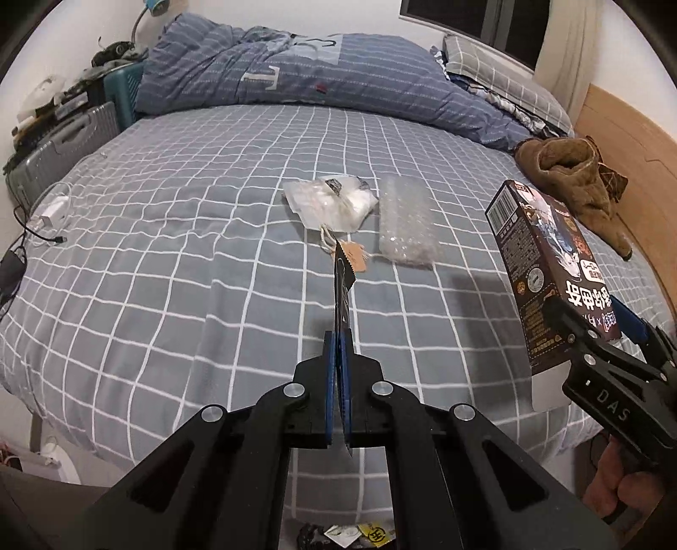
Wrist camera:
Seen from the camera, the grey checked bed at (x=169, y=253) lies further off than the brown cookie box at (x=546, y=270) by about 113 millimeters.
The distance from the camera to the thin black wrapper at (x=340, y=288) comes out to 147 millimeters.
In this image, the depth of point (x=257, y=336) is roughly 199 millimeters.
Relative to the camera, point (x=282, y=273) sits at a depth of 249 millimeters.
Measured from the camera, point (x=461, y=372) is 200 millimeters away.
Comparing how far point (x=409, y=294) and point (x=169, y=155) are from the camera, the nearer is point (x=409, y=294).
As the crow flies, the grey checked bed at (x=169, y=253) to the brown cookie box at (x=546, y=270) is 343 millimeters.
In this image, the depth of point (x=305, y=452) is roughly 152 millimeters.
